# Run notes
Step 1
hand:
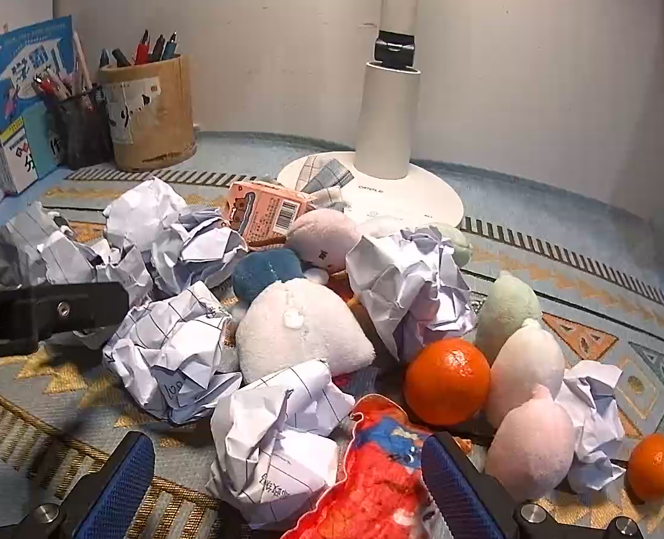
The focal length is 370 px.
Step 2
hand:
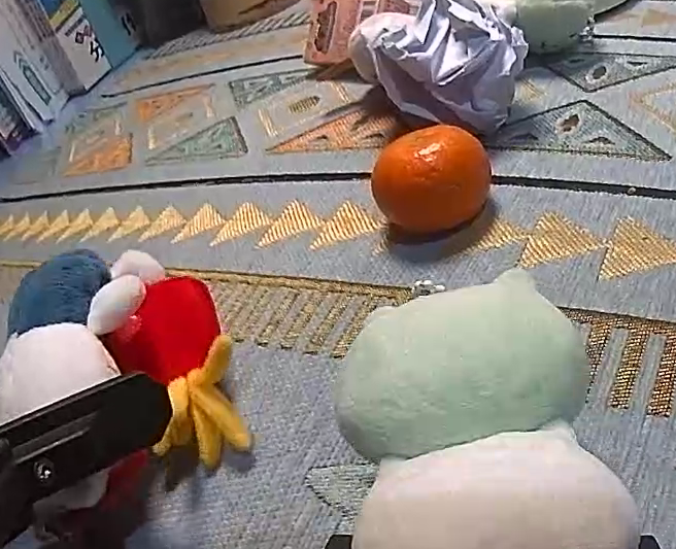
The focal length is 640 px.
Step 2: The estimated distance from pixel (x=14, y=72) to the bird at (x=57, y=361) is 49.3 centimetres.
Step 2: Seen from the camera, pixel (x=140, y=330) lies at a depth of 17.6 centimetres.
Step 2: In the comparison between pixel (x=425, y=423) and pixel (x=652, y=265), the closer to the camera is pixel (x=425, y=423).
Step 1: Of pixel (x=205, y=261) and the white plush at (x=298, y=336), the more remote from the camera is pixel (x=205, y=261).
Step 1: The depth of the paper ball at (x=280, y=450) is 11.6 centimetres.
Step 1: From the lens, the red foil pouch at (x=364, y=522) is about 10.1 centimetres away.
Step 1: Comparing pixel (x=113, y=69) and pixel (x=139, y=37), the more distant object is pixel (x=139, y=37).
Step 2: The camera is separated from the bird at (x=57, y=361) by 15.2 centimetres.
